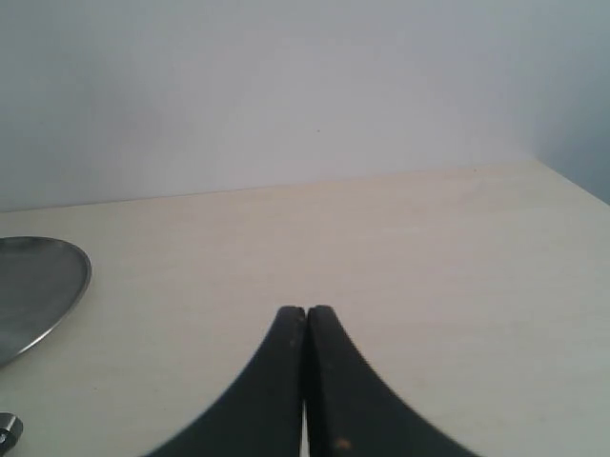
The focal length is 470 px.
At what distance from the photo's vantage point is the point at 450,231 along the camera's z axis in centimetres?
55.1

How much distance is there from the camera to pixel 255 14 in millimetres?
566

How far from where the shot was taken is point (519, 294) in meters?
0.442

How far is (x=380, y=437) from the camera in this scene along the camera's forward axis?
0.213ft

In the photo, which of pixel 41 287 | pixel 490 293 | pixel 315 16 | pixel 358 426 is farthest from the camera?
pixel 315 16

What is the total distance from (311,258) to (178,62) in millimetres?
296

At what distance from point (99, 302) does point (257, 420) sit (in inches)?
17.63

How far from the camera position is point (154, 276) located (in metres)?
0.504

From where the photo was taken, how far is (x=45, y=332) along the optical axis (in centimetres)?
41.6

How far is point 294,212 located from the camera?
0.616 metres

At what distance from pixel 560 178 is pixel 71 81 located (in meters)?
0.663

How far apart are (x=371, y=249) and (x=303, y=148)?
20.8 cm

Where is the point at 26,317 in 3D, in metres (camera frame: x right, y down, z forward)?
(-0.262, 0.101, 0.449)

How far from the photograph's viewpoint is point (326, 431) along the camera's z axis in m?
0.070

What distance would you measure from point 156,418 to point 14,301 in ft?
0.759

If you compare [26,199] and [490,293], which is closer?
[490,293]

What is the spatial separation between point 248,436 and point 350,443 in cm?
1.4

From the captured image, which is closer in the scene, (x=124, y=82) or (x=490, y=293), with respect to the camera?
(x=490, y=293)

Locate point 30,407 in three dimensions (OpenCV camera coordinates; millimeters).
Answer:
(-205, 148, 357)

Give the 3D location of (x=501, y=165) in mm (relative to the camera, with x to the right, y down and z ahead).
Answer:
(300, -69, 715)

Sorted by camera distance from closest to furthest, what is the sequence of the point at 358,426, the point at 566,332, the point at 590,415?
the point at 358,426 → the point at 590,415 → the point at 566,332

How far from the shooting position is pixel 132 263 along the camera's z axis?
1.736ft

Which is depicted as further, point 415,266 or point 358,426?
point 415,266
